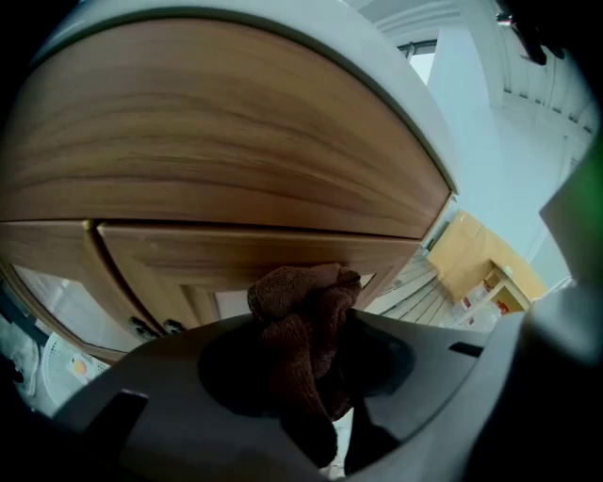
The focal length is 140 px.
- please estimate depth for the bunched brown cloth
- Maybe 8.1 centimetres.
- Give the pixel coordinates of the sink cabinet.
- x=236, y=168
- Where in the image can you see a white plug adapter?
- I don't see the white plug adapter anywhere in the frame.
- The spot at x=302, y=187 and the spot at x=330, y=223: which is further from the camera?
- It would be the spot at x=330, y=223.
